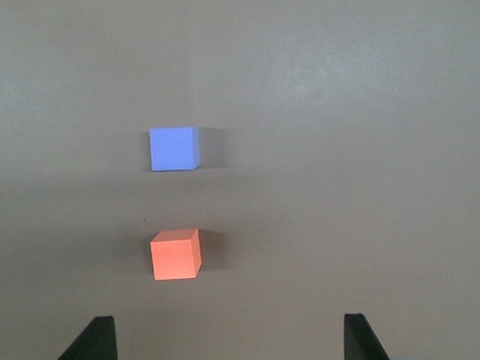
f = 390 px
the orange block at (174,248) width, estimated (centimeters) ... 7.2
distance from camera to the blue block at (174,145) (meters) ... 0.545
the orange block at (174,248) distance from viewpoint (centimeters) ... 57.8
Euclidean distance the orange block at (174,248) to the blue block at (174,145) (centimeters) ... 15.3
